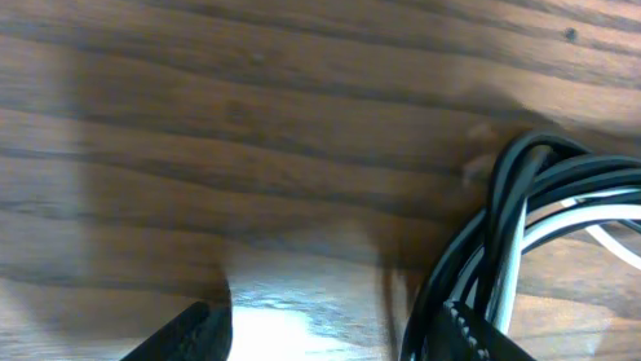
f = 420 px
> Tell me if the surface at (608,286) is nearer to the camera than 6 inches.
Yes
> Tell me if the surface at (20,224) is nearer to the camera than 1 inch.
No
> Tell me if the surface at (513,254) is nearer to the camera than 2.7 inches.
No
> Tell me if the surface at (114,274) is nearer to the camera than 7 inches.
Yes
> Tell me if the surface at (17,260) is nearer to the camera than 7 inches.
Yes
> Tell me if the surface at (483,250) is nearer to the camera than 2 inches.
No
